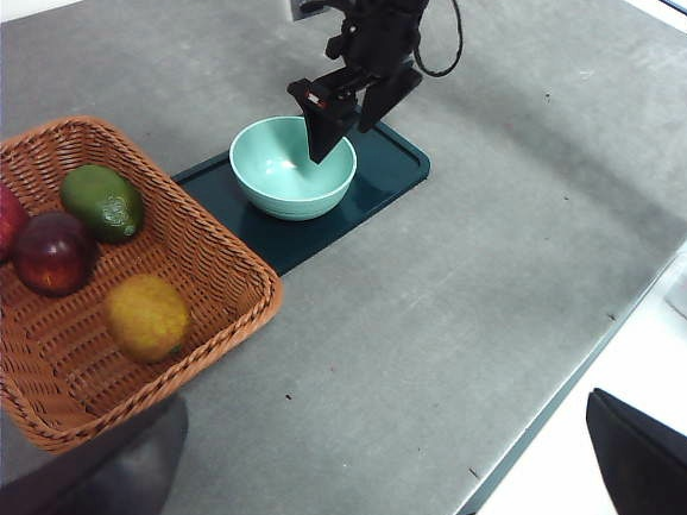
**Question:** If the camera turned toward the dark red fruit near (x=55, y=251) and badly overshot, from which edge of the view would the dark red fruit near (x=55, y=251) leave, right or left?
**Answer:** right

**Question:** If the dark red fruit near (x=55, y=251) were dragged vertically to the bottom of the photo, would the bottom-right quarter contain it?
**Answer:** no

